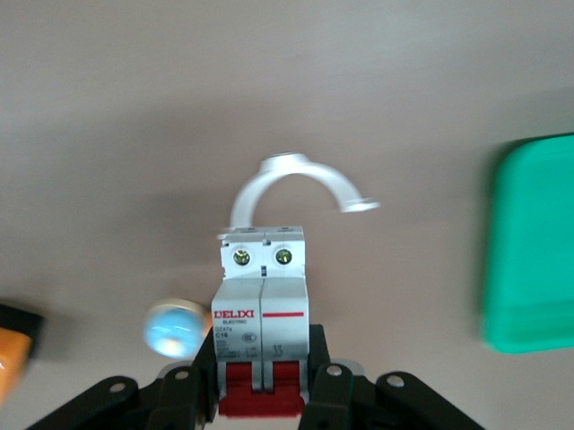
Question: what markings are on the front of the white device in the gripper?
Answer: it has a red brand name that looks like delixi, a red stripe and some smaller grey print.

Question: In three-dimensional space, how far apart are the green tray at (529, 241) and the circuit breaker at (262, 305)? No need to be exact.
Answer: 39 cm

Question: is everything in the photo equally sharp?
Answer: no, the held device is fairly clear while the things around it look soft and blurry.

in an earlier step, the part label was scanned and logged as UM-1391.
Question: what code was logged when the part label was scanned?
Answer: UM-1391

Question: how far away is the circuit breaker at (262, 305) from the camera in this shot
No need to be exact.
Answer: 13 cm

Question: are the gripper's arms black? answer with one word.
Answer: yes

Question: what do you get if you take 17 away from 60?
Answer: 43

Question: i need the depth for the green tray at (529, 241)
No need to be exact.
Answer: 40 cm

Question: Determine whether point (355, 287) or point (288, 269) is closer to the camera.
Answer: point (288, 269)

